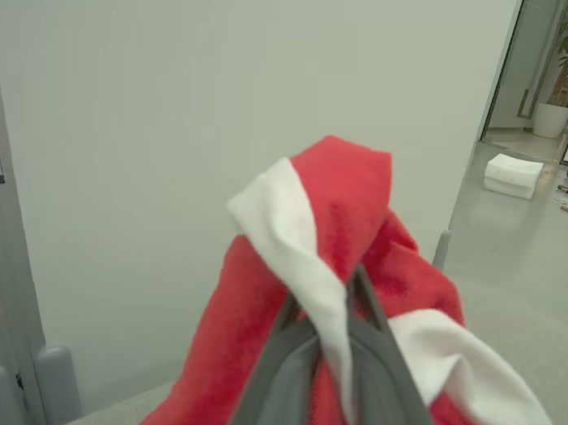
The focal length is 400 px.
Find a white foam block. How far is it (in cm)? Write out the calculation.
Position in the image: (513, 176)
Edge pixels: (484, 170), (536, 181)
Size in the image = √((536 − 484)² + (181 − 170)²) = 53 px
Physical size ≈ 30.2 cm
Depth = focal length × physical size / size in the image = 400 × 30.2 / 53 = 227.9 cm
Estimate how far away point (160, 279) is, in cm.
56.8
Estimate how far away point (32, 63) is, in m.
0.376
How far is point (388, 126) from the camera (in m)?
0.758
